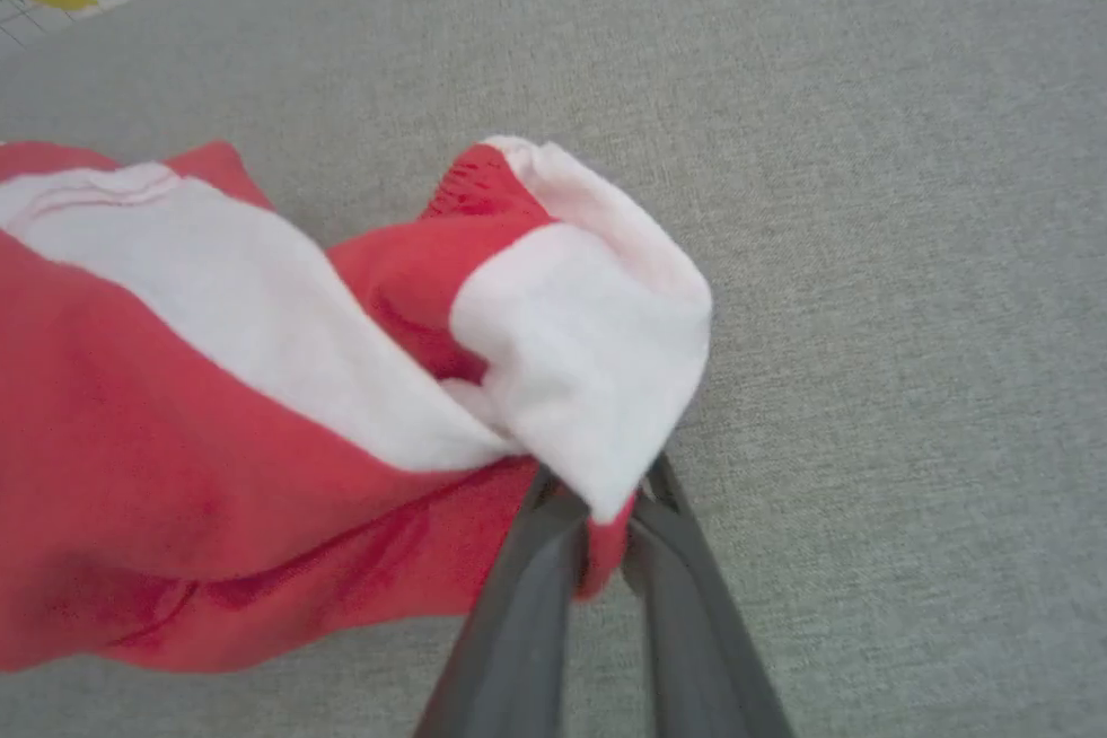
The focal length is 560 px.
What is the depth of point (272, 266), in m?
0.103
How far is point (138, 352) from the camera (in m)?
0.096
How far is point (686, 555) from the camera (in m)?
0.072
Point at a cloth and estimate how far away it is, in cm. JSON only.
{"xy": [201, 401], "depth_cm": 9.4}
